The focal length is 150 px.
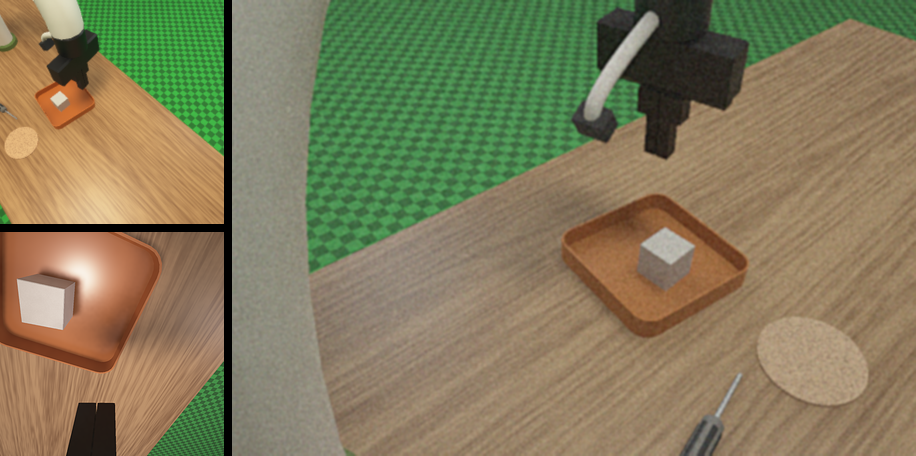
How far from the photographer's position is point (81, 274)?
6.10 inches

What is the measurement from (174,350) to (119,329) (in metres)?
0.085

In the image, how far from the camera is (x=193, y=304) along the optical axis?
17.2cm

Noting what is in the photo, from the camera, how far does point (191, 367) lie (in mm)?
220

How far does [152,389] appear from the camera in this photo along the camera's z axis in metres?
0.245

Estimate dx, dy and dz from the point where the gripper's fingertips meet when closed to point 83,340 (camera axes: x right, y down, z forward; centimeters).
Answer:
(-2.6, -5.7, 7.6)

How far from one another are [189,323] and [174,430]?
169.4cm

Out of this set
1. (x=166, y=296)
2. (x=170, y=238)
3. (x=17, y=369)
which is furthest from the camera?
(x=17, y=369)

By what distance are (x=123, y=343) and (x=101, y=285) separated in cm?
7.0

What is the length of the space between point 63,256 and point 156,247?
92mm

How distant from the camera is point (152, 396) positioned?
254 millimetres

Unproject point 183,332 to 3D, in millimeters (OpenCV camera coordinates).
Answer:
(93, -14, 191)

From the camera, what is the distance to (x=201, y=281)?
159 mm

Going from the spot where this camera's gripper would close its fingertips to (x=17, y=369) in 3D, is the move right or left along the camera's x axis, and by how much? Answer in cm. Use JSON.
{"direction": "left", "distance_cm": 13.4}

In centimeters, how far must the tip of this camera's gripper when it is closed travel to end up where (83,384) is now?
12.9

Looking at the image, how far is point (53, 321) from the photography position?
0.460 feet

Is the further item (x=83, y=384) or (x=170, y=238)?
(x=83, y=384)

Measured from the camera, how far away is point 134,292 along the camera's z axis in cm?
16.3

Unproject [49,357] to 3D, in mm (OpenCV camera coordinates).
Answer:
(-78, 17, 185)

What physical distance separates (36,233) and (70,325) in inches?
3.75

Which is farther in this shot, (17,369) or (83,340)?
(17,369)

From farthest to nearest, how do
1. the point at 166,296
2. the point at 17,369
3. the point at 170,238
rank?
the point at 17,369 → the point at 166,296 → the point at 170,238

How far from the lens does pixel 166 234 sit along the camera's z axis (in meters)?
0.139

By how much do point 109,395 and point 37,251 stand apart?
22.1 centimetres

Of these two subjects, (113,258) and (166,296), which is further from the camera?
(166,296)

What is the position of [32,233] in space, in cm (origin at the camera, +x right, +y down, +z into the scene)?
(-7.4, -10.3, 13.8)
